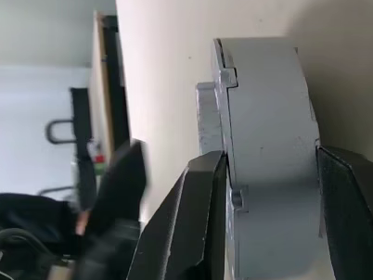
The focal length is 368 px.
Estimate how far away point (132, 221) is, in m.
0.185
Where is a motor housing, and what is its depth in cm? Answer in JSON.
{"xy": [266, 141], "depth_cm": 9.5}
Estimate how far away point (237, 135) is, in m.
0.095
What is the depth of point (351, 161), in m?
0.081
